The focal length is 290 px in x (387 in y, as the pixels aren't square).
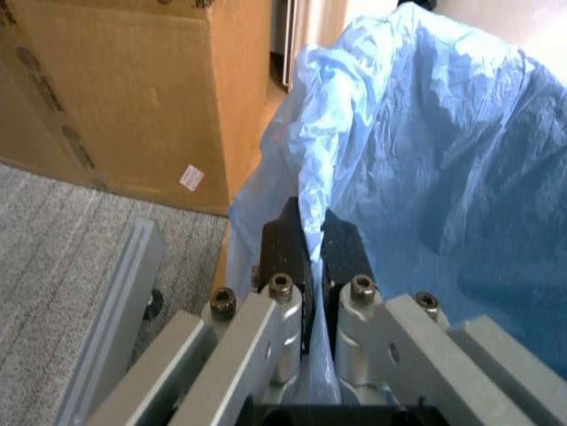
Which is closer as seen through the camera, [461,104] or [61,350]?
[461,104]

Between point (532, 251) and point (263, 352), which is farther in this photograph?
point (532, 251)

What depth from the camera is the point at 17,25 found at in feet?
1.15

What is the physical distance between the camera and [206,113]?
39.9 centimetres

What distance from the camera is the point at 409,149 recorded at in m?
0.19

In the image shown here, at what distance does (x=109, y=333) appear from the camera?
0.36m

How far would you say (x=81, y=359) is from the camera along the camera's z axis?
0.33 meters

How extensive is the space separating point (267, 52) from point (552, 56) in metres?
0.56

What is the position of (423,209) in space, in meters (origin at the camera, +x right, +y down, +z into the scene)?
(0.103, -0.004, 0.208)

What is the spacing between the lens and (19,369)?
1.360ft

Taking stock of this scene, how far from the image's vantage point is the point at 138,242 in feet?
1.34

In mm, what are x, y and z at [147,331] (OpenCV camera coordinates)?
(-210, 135, 449)

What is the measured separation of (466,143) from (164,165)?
1.424 feet

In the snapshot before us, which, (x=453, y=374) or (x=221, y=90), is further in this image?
(x=221, y=90)

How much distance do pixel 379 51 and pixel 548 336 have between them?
0.19m

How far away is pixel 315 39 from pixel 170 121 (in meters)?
0.36

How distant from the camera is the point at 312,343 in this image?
101mm

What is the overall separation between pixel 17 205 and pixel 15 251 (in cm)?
8.2

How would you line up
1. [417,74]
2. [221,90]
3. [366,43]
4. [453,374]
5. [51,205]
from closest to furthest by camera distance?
[453,374], [366,43], [417,74], [221,90], [51,205]

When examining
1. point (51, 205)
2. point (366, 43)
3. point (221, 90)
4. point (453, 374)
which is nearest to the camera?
point (453, 374)

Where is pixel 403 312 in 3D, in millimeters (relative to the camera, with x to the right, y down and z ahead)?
(31, 19, 74)

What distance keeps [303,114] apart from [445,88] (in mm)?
95

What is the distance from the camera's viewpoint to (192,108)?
39.8 cm
